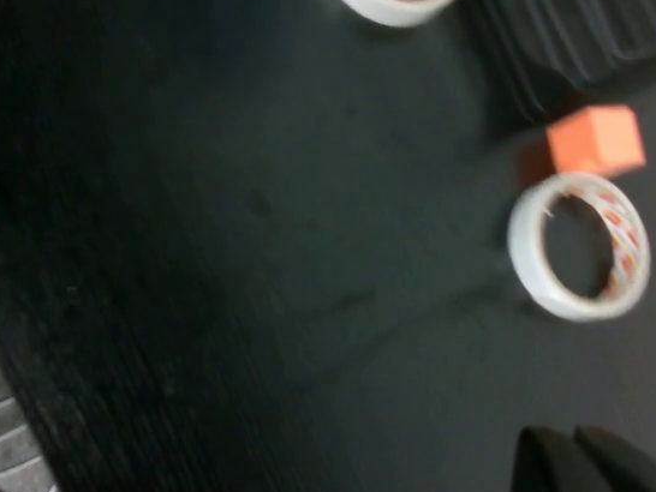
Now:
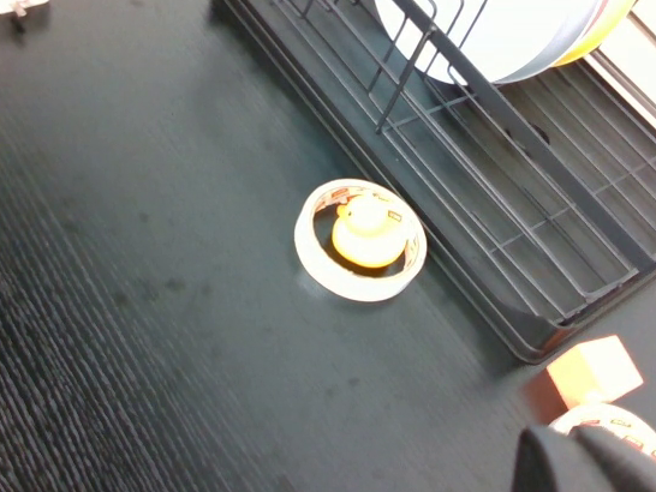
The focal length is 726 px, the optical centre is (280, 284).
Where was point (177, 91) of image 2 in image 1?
out of view
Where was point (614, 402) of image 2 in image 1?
[606, 182]
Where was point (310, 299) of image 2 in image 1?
[323, 11]
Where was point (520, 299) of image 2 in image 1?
[545, 54]
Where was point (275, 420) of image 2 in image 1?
[261, 135]
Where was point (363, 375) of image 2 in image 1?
[361, 105]
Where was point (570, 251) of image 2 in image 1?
[608, 13]
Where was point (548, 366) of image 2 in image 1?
[552, 133]
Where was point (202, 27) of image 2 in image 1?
out of view
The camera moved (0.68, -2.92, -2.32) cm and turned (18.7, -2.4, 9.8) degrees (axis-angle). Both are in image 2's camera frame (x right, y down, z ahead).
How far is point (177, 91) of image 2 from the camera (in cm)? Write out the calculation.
In image 1: out of view, so can't triangulate
Estimated depth ≈ 54.4 cm
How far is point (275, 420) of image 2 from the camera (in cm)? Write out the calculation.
In image 1: (261, 135)
Lens distortion: small
Corrected for the turn = (261, 135) rotated by (-18.7, 2.4, -9.8) degrees = (287, 376)
Shift in y = 376 - 420 = -44 px
Pixels from centre = 376 - 284 = 92 px
Depth = (focal length · move down - pixels from centre · move ahead) / shift = (726 · (-2.92) - 92 · (-2.32)) / (-44) = (-2119.92 - (-213.44)) / (-44) = -1906.48 / (-44) = 43.3 cm
